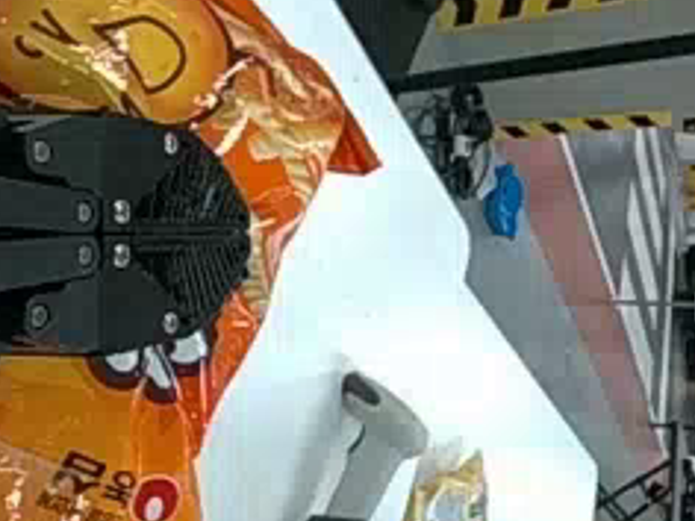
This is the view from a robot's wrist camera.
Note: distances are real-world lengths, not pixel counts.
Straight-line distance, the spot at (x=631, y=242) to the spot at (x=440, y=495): 5.92 m.
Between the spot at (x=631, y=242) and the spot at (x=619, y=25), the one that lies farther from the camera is the spot at (x=631, y=242).
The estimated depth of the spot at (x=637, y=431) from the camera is 6.11 m.
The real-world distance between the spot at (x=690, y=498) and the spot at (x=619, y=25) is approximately 2.32 m.
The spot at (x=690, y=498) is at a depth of 2.99 m.
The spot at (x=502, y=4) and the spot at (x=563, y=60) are 0.92 m apart.
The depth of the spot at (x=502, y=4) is 2.28 m.
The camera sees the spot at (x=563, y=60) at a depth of 1.49 m.
